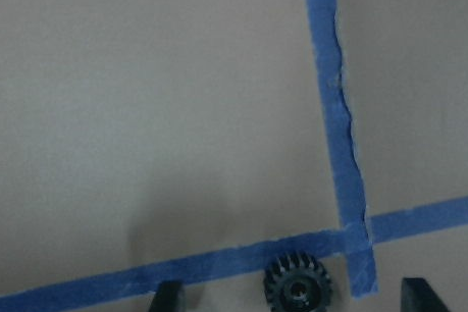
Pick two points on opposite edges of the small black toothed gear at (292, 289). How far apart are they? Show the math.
Real size: about 2.2 cm
Edges: (264, 289), (330, 289)
Size in the image = 330 - 264 = 66 px
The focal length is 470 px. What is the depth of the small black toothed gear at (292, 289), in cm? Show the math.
Depth = focal length * real size / size in the image = 470 * 2.2 / 66 = 15.7 cm
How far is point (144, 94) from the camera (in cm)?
14.9
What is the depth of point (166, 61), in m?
0.148
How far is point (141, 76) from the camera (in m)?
0.148
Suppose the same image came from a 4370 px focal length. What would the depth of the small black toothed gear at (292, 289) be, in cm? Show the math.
Depth = focal length * real size / size in the image = 4370 * 2.2 / 66 = 145.7 cm
